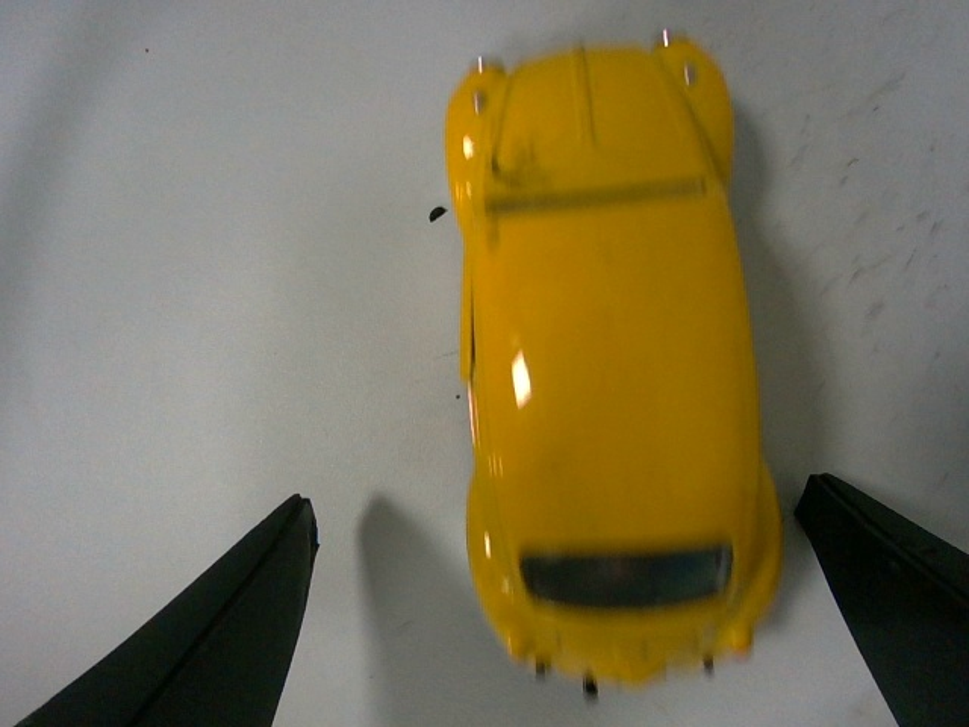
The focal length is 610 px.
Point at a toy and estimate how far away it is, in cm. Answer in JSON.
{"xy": [624, 518], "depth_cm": 7.6}
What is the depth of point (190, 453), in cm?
11.4
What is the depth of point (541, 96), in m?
0.086
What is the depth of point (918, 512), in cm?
9.7
